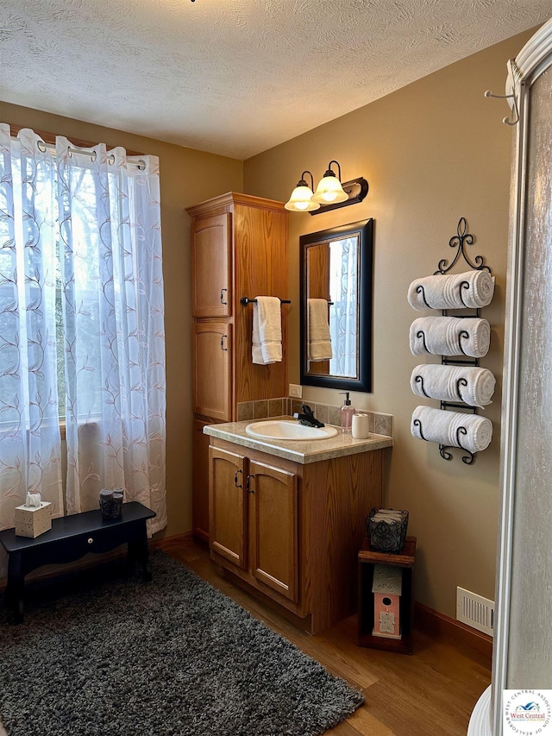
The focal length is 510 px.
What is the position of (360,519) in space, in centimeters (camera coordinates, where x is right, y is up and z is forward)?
(42, -77, 257)

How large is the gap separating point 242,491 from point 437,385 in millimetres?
1185

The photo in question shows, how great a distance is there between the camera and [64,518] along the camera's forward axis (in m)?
2.84

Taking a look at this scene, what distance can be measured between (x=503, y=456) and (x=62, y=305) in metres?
2.49

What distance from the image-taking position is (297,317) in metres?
3.22

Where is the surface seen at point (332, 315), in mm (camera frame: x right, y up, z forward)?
(326, 303, 2943)

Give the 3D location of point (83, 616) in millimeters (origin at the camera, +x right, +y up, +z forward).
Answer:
(-959, -1236, 2541)

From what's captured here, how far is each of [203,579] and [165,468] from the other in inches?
28.9

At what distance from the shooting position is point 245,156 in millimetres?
3570

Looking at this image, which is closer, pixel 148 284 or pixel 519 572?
pixel 519 572

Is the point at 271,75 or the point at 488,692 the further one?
the point at 271,75

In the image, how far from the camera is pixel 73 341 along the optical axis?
288 cm

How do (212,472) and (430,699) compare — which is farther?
(212,472)

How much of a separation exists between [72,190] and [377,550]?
2490 mm

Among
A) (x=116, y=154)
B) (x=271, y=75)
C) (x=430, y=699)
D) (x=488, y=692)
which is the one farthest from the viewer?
(x=116, y=154)

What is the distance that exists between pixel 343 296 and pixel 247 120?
3.82 feet

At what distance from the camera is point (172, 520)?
3424 millimetres

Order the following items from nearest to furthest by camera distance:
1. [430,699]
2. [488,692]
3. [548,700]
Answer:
[548,700] → [488,692] → [430,699]

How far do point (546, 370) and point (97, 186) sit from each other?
2.69 meters

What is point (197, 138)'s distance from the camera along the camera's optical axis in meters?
3.23

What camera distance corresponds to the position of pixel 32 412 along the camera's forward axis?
9.02 ft

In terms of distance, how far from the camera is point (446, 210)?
2.35 metres

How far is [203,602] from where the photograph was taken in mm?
2652
